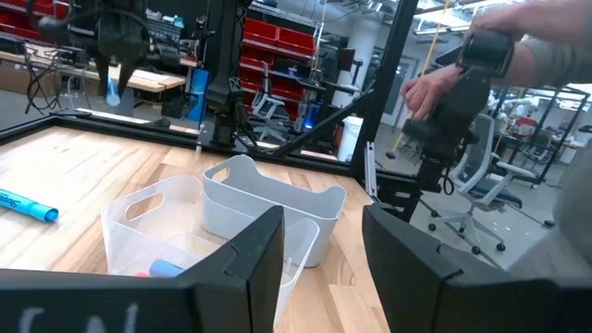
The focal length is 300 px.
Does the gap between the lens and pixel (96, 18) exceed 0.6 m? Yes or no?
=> no
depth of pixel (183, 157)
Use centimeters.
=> The camera is 66.1 cm from pixel (183, 157).
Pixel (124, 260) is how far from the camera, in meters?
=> Depth: 0.293 m.
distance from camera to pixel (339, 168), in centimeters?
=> Around 82.4 cm.
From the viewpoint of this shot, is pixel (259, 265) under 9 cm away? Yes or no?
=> yes
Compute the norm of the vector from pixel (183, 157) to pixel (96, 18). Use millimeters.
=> 309 mm
